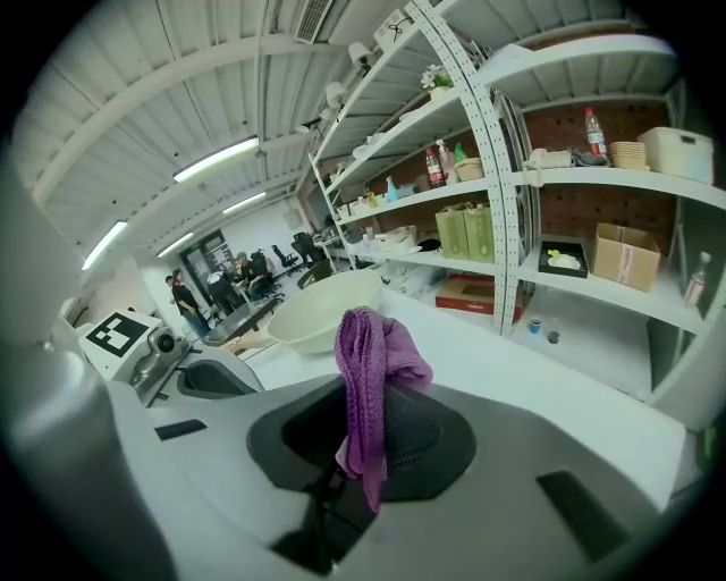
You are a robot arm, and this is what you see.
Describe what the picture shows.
A wide-angle camera looks over a grey gripper and a draped purple cloth toward a white table with a pale basin, beside white metal shelves holding bottles, boxes and containers, while several people are gathered in the far part of the room.
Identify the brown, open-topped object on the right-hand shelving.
It is an open cardboard box.
Say how far the point at x=361, y=379 is from the purple cloth at x=369, y=364. Report lengths in m. Answer in JSON.
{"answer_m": 0.009}
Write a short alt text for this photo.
Fisheye view of a gripper with a purple cloth in front of a white table, with storage shelves and people in the background.
dist the point at x=420, y=368 to the point at x=429, y=188? Report lengths in m. Answer in JSON.
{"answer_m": 1.087}
